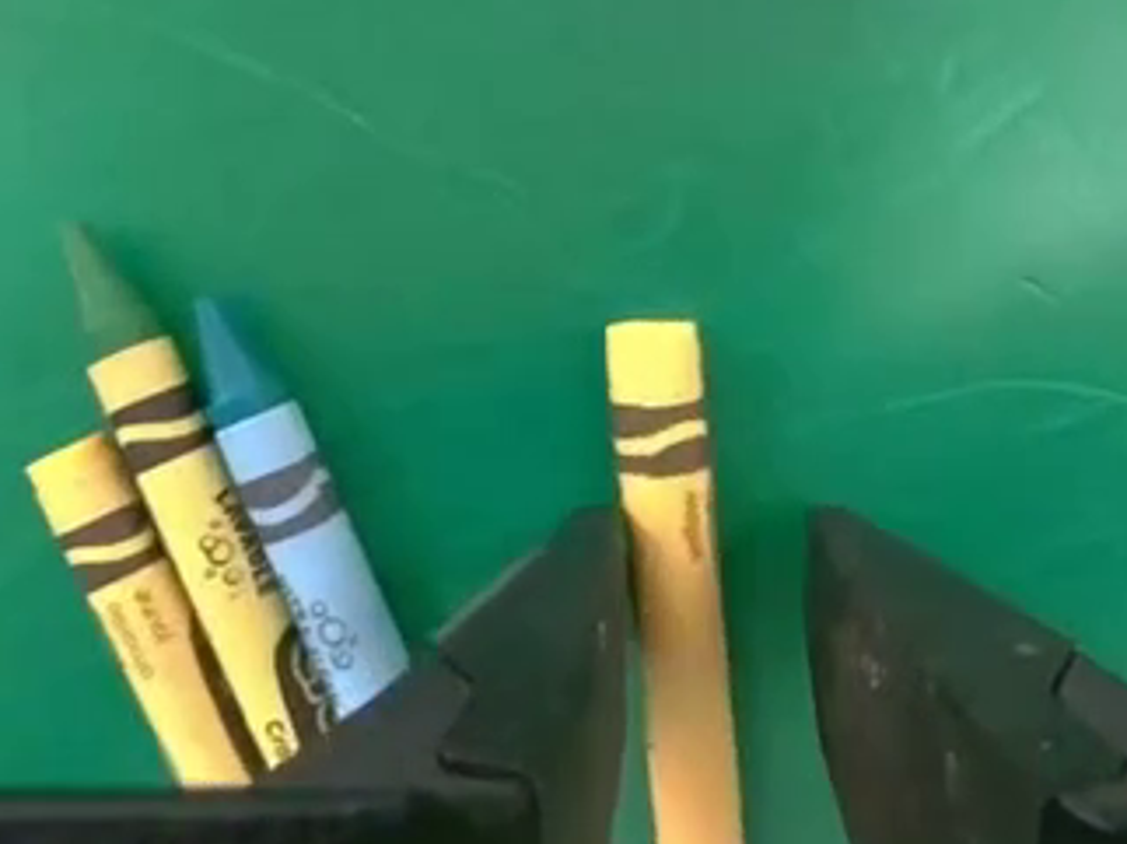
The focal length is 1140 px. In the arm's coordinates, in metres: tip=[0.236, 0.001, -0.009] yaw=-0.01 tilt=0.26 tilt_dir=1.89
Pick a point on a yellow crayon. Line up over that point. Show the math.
Yellow crayon: pixel (656, 383)
Spot straight below the gripper: (720, 554)
Gap right in the image ≈ -0.005 m
Gap up in the image ≈ 0.017 m
Image right, in the arm's axes = (cos(yaw), sin(yaw)) = (cos(-0.01), sin(-0.01)) = (1.000, -0.010)
Image up, in the arm's axes = (-sin(yaw), cos(yaw)) = (0.010, 1.000)
Move = gap right × image right + gap up × image up = -0.005 × (1.000, -0.010) + 0.017 × (0.010, 1.000) = (-0.005, 0.017) m
Goal = tip + move = (0.236, 0.001) + (-0.005, 0.017) = (0.231, 0.018) m
Distance to move = √((-0.005)² + 0.017²) = 0.018 m
Already lined up (within 0.02 m)? 0.018 < 0.02, so yes
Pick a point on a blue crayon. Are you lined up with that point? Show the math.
Blue crayon: pixel (274, 464)
Spot straight below the gripper: (720, 554)
Gap right in the image ≈ -0.042 m
Gap up in the image ≈ 0.009 m
Image right, in the arm's axes = (cos(yaw), sin(yaw)) = (cos(-0.01), sin(-0.01)) = (1.000, -0.010)
Image up, in the arm's axes = (-sin(yaw), cos(yaw)) = (0.010, 1.000)
Move = gap right × image right + gap up × image up = -0.042 × (1.000, -0.010) + 0.009 × (0.010, 1.000) = (-0.042, 0.009) m
Goal = tip + move = (0.236, 0.001) + (-0.042, 0.009) = (0.194, 0.010) m
Distance to move = √((-0.042)² + 0.009²) = 0.043 m
Lined up (within 0.02 m)? 0.043 ≥ 0.02, so no
